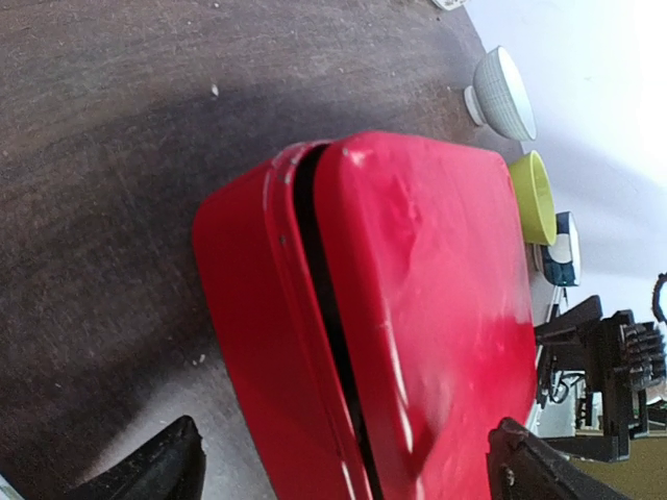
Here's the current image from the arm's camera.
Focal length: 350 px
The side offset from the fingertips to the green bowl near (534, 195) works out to 192 millimeters to the right.
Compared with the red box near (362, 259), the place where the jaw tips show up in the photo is lower.
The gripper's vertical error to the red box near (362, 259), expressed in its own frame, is 52 millimeters up.
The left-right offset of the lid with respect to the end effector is 21 millimeters to the right.
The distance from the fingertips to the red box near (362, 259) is 54 millimeters.
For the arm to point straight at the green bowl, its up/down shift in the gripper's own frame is 16 millimeters up.
